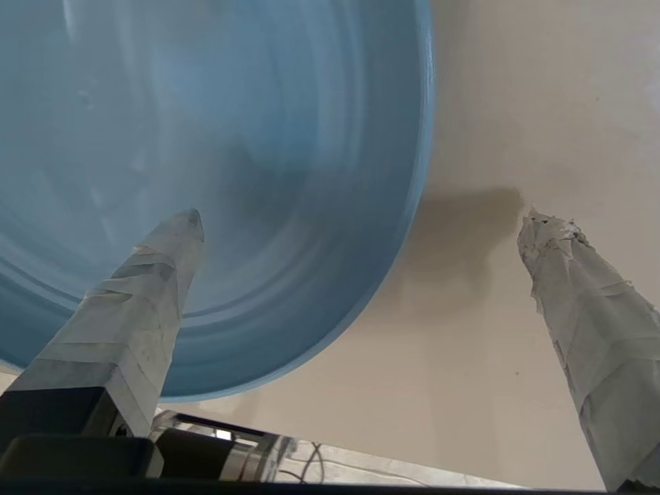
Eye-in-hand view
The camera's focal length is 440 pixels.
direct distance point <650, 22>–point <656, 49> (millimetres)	7
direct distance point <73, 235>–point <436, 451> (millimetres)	168
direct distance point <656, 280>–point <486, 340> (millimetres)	52
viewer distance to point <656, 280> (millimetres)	128
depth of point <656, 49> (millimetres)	103
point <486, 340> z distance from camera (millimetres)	149
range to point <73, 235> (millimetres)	171
